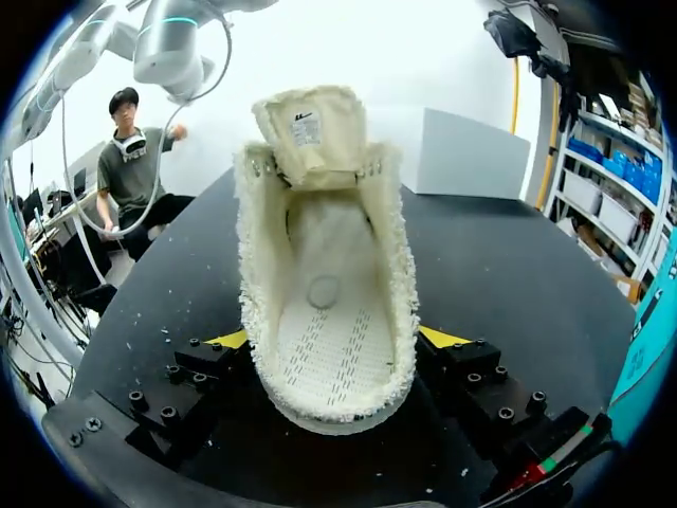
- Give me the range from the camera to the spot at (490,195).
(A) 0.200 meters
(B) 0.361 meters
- B
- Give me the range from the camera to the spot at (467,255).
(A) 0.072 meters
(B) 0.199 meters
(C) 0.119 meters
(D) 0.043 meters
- B
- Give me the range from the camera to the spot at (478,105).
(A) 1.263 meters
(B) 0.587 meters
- A
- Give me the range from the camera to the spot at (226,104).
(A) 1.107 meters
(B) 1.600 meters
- A
